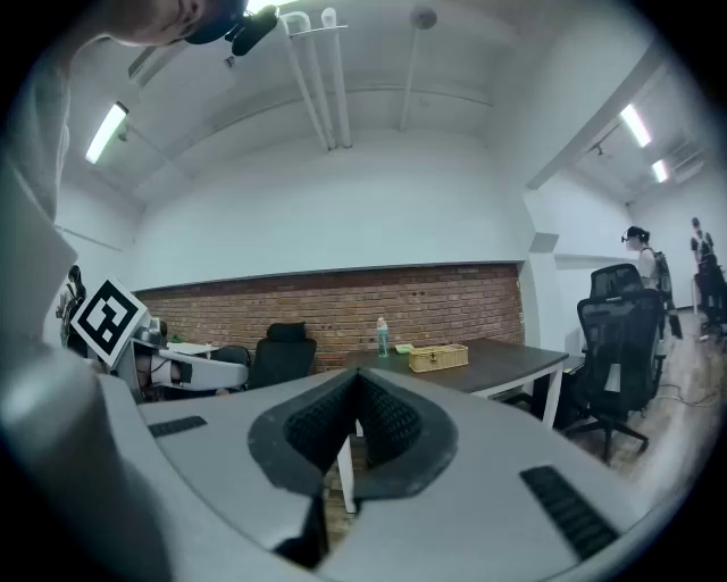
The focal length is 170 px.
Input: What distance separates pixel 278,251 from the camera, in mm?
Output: The camera is 1385 mm from pixel 278,251.
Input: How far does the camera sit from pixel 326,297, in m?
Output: I'd say 1.447 m.
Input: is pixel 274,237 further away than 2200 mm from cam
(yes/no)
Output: no
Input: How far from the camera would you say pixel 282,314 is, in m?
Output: Looks like 1.442 m.
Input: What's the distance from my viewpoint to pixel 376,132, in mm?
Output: That's 1553 mm.
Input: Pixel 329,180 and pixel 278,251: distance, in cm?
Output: Roughly 82.6 cm.
